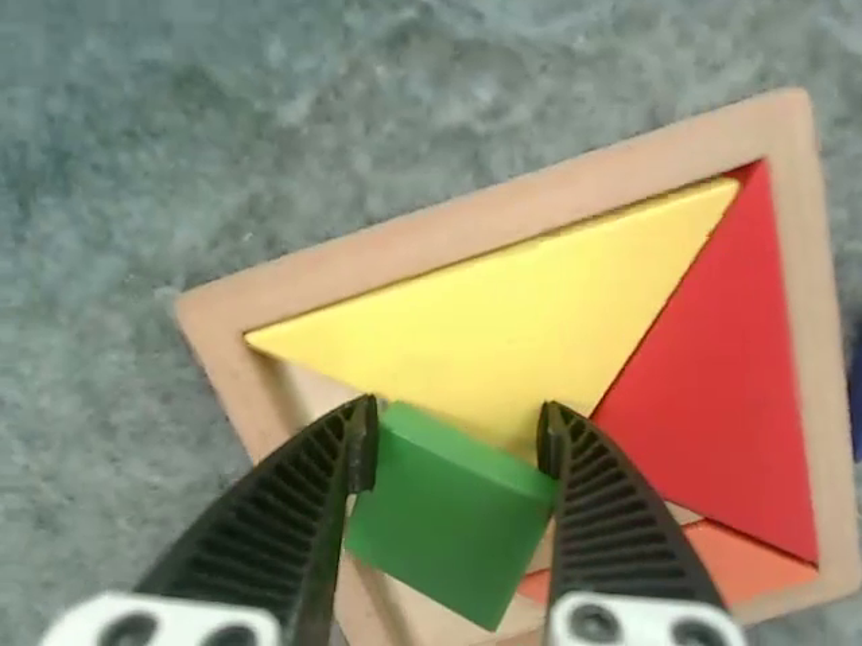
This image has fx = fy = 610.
How far does the green square @ (453, 518) lie from the point of view of this shot? Use a full sentence.
The z-distance from the camera to the green square @ (453, 518) is 11 cm.
Estimate the green square @ (453, 518)'s real width, not how big it looks in the image. Tell me briefly.
The green square @ (453, 518) is roughly 3 cm across.
Identify whichever of the yellow triangle @ (512, 316) and the small orange triangle @ (727, 560) lies farther from the camera. Use a full sentence.
Out of the yellow triangle @ (512, 316) and the small orange triangle @ (727, 560), the one further from the camera is the small orange triangle.
How far does the square wooden tray @ (512, 207) lie from the point of view of this shot? Use a full sentence.
The image puts the square wooden tray @ (512, 207) at a depth of 11 cm.
